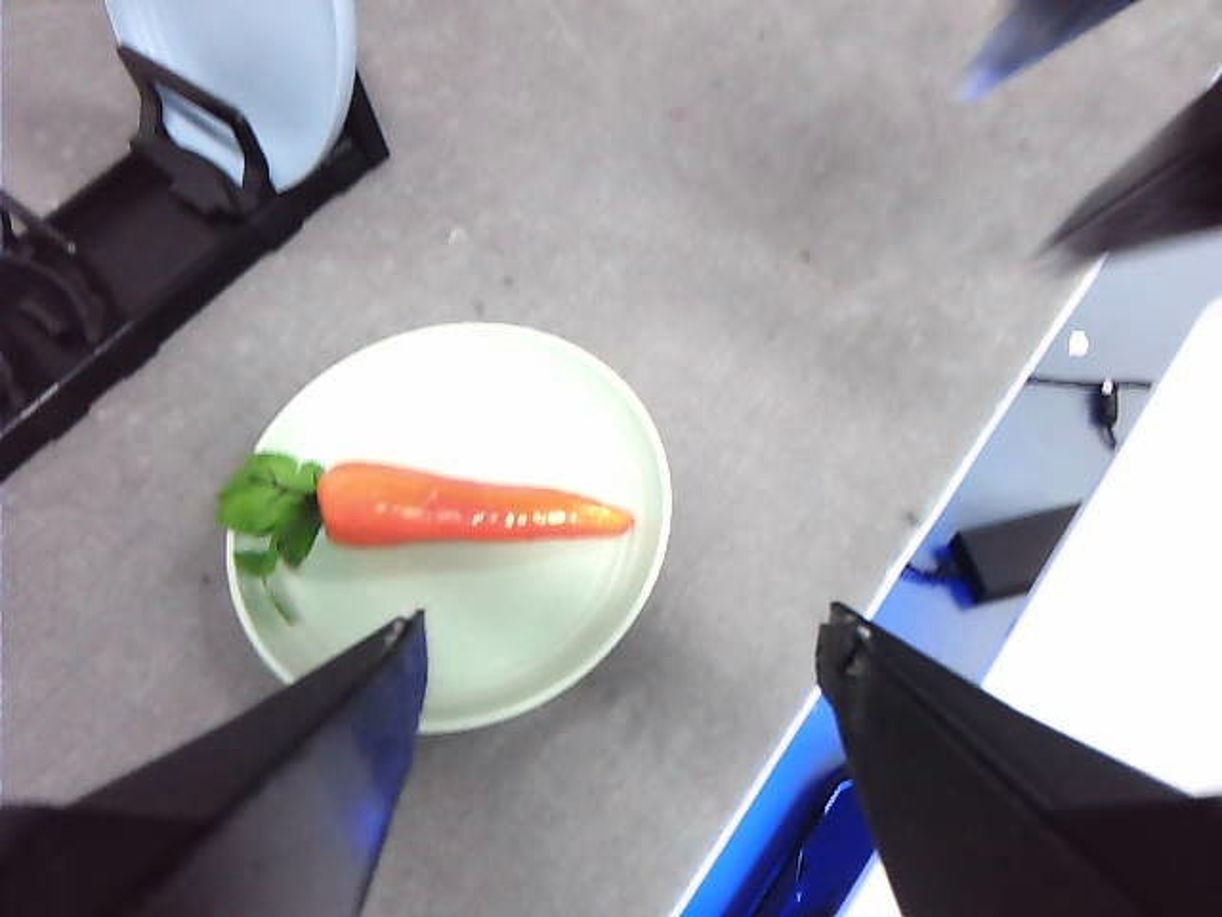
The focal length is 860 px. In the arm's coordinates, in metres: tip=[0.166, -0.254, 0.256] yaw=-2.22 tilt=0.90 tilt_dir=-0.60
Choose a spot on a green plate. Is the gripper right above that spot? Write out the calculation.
Green plate: pixel (489, 402)
Spot straight below the gripper: (666, 846)
Offset right in the image ≈ -0.083 m
Offset up in the image ≈ 0.202 m
Image right, in the arm's axes = (cos(yaw), sin(yaw)) = (cos(-2.22), sin(-2.22)) = (-0.605, -0.797)
Image up, in the arm's axes = (-sin(yaw), cos(yaw)) = (0.797, -0.605)
Move = offset right × image right + offset up × image up = -0.083 × (-0.605, -0.797) + 0.202 × (0.797, -0.605) = (0.211, -0.056) m
Target = tip + move = (0.166, -0.254) + (0.211, -0.056) = (0.377, -0.310) m
Length of the move = √(0.211² + (-0.056)²) = 0.218 m
Lined up (within 0.02 m)? 0.218 ≥ 0.02, so no
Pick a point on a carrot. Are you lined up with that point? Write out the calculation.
Carrot: pixel (367, 505)
Spot straight below the gripper: (666, 846)
Offset right in the image ≈ -0.130 m
Offset up in the image ≈ 0.138 m
Image right, in the arm's axes = (cos(yaw), sin(yaw)) = (cos(-2.22), sin(-2.22)) = (-0.605, -0.797)
Image up, in the arm's axes = (-sin(yaw), cos(yaw)) = (0.797, -0.605)
Move = offset right × image right + offset up × image up = -0.130 × (-0.605, -0.797) + 0.138 × (0.797, -0.605) = (0.189, 0.020) m
Target = tip + move = (0.166, -0.254) + (0.189, 0.020) = (0.355, -0.234) m
Length of the move = √(0.189² + 0.020²) = 0.190 m
Lined up (within 0.02 m)? 0.190 ≥ 0.02, so no
